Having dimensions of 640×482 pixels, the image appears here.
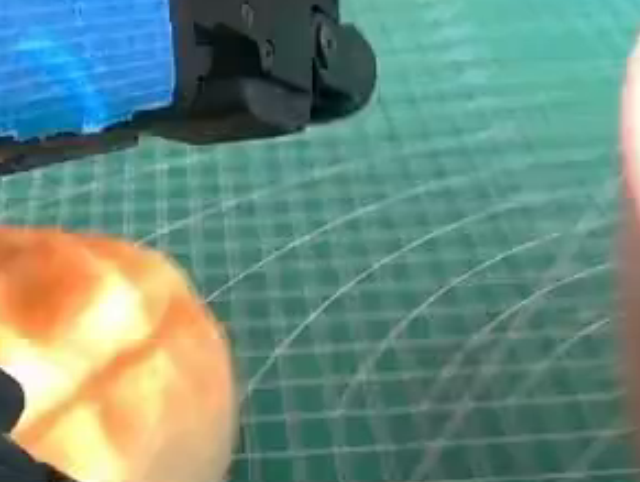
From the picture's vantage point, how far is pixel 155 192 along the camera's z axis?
0.25m

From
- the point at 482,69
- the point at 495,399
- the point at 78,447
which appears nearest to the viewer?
the point at 78,447

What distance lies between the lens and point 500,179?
26.0 cm

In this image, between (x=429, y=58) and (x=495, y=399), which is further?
(x=429, y=58)

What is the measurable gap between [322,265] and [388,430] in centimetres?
5.4

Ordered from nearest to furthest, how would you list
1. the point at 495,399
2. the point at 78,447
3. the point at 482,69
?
the point at 78,447
the point at 495,399
the point at 482,69

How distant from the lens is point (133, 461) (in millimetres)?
133

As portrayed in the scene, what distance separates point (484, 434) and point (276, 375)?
0.156ft

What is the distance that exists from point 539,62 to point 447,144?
0.06m

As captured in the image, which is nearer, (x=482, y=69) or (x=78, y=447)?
(x=78, y=447)

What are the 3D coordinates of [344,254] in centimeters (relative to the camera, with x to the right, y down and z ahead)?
(0.6, 0.4, 23.4)

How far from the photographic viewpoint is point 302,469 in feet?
0.61

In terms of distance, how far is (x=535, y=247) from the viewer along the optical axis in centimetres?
23.9

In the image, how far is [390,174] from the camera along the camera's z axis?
0.26 meters

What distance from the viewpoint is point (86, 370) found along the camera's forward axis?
136 millimetres

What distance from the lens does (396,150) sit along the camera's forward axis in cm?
26.9

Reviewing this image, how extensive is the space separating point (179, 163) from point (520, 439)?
0.13 meters

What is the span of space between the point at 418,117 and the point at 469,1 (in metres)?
0.08

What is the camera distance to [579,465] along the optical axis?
19.0cm

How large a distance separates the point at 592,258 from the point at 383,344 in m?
0.06

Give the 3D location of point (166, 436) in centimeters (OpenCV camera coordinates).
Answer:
(-2.5, 3.2, 13.9)

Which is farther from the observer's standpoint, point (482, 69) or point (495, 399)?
point (482, 69)

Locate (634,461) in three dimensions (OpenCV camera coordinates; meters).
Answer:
(0.065, 0.046, 0.192)
